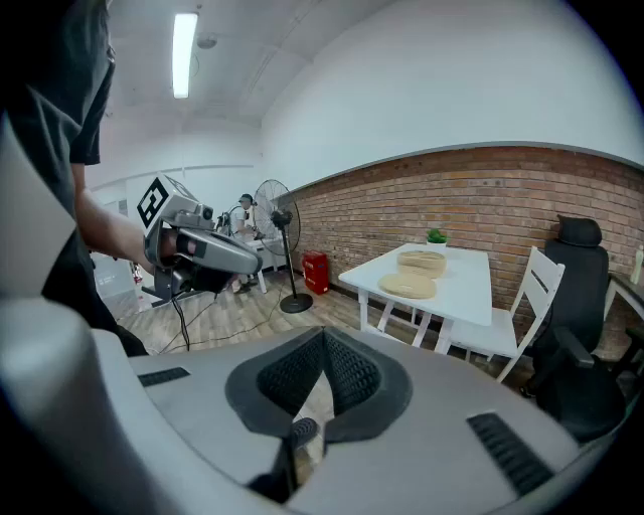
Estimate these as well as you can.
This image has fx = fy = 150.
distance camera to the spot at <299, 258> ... 107.1 inches
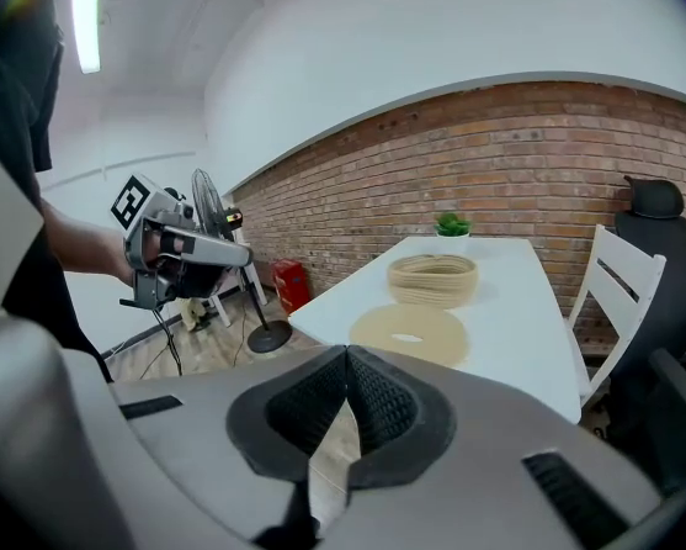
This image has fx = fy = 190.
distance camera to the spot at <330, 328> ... 16.9 inches
